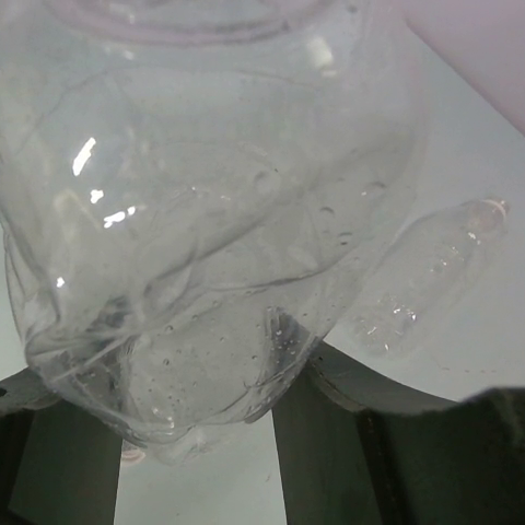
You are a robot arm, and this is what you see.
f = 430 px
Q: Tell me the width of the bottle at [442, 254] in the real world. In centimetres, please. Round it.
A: 8 centimetres
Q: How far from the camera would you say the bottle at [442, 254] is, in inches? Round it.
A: 17 inches
